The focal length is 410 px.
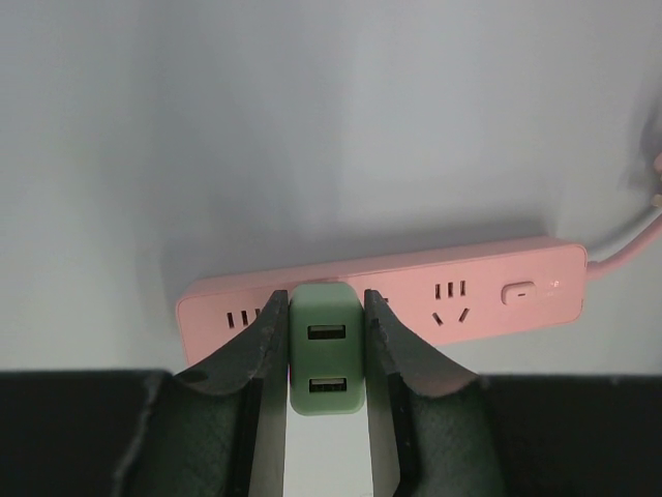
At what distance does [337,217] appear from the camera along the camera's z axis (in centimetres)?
20.2

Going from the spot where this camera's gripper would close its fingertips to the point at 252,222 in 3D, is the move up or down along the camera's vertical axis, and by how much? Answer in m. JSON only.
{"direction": "up", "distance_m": 0.032}

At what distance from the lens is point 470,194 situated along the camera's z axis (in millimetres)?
209

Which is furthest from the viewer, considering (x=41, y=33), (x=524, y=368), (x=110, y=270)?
(x=524, y=368)

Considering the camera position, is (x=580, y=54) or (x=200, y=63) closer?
(x=200, y=63)

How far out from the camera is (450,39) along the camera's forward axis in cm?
18.6

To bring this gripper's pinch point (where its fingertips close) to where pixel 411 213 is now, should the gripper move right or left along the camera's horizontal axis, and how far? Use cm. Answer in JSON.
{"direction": "right", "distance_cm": 4.1}

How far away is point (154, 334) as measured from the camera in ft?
0.672

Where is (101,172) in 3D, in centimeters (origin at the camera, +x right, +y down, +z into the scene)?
(-10.4, -3.6, 18.0)

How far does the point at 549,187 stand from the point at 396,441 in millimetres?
196

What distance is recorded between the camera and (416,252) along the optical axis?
0.682 ft

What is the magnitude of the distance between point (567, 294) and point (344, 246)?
4.55 inches

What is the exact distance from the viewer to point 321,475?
0.247 metres

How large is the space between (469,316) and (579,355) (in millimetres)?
109

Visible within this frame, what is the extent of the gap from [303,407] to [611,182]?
207mm

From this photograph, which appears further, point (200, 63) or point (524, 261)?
point (524, 261)

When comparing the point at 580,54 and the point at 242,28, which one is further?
the point at 580,54

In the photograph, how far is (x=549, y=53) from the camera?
0.640ft

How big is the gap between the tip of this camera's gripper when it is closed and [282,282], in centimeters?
4.1

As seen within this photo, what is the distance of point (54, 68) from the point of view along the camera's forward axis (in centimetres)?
16.6

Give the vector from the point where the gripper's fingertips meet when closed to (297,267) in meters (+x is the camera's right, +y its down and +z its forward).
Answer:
(-0.016, -0.010, 0.050)

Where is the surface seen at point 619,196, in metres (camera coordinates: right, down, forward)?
(0.159, -0.031, 0.223)

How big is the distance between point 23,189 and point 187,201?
0.070 meters

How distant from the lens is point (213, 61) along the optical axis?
0.174 m

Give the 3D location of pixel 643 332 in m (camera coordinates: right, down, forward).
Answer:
(0.197, 0.052, 0.255)

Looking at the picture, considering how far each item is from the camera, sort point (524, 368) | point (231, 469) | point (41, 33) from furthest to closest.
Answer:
point (524, 368) → point (41, 33) → point (231, 469)

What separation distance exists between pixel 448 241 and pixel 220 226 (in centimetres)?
11.7
